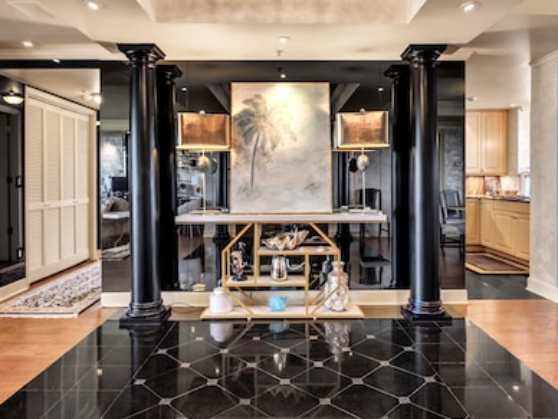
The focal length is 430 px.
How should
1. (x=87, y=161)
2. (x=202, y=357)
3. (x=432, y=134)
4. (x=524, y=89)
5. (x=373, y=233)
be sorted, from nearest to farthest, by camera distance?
(x=202, y=357), (x=432, y=134), (x=373, y=233), (x=524, y=89), (x=87, y=161)

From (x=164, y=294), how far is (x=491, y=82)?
5.03 meters

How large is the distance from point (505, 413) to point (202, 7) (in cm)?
346

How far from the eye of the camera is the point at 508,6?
283 centimetres

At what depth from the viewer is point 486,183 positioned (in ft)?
27.2

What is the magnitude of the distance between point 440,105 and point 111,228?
3.82 meters

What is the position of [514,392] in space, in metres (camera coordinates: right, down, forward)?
(1.50, 1.15, 2.70)

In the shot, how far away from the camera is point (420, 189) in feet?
13.1

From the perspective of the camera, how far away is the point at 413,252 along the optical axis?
4.11 metres

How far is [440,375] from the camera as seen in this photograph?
9.71 feet

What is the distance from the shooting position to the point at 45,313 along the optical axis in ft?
14.9

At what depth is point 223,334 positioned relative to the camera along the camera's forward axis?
150 inches

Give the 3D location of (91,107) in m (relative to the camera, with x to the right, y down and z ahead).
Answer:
(-3.04, -1.69, 7.02)

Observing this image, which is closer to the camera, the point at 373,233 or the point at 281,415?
the point at 281,415

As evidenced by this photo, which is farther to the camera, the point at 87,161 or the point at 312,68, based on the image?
the point at 87,161

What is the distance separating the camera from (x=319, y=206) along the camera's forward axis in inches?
180

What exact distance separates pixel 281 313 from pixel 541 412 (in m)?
2.29

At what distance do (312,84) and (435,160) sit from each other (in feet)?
5.03

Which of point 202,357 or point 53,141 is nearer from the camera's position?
point 202,357

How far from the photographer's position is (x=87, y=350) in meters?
3.55

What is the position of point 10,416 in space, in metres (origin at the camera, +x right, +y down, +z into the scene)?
(-1.53, 1.18, 2.61)

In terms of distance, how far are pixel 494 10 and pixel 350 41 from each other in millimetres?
1208

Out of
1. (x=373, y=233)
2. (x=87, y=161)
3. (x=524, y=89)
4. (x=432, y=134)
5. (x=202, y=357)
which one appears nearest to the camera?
(x=202, y=357)
